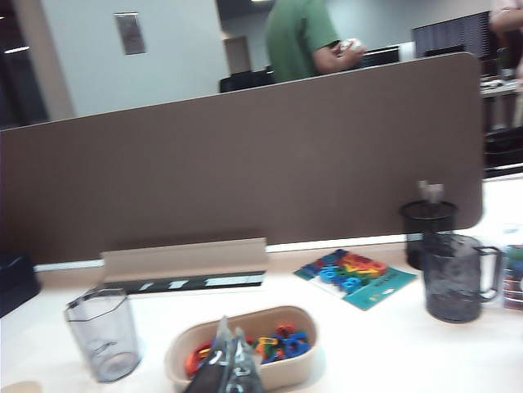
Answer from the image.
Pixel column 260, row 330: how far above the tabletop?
roughly 2.4 centimetres

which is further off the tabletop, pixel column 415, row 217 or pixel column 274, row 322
pixel column 415, row 217

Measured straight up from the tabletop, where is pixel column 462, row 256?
roughly 9.6 centimetres

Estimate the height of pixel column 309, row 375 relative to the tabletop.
roughly 0.0 centimetres

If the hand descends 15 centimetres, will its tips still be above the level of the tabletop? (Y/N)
Y

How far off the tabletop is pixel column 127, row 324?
roughly 7.1 centimetres

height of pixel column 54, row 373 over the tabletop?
roughly 0.0 centimetres

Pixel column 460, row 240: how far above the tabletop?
roughly 9.6 centimetres

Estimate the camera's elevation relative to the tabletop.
roughly 34.1 centimetres

